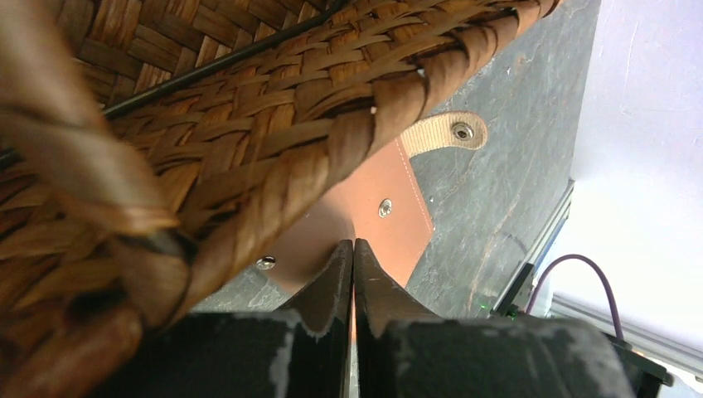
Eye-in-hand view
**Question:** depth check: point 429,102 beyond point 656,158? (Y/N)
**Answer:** N

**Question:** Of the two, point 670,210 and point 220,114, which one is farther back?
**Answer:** Point 670,210

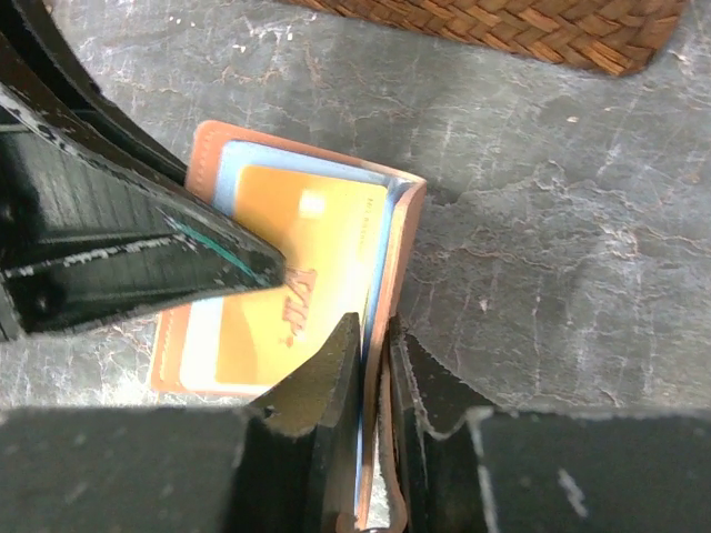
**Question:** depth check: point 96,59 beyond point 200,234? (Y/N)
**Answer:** Y

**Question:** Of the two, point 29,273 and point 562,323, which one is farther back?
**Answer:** Point 562,323

